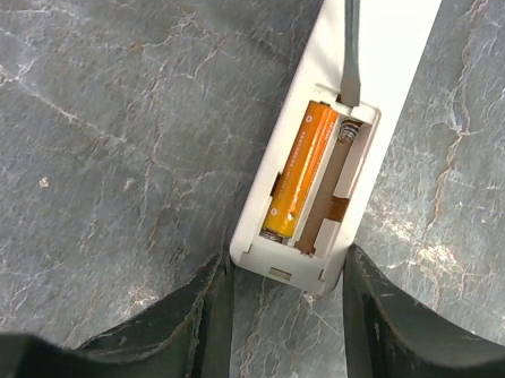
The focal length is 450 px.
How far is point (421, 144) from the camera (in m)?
0.164
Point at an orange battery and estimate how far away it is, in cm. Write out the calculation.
Pixel: (291, 191)
Edge pixels: (273, 238), (324, 105)
Apparent size = sqrt((324 - 273)^2 + (238 - 105)^2) = 142 px
Physical size: about 4.5 cm
Distance from the camera = focal length * physical size / apparent size = 450 * 4.5 / 142 = 14.3 cm
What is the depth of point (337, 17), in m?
0.136
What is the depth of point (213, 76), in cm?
15.1
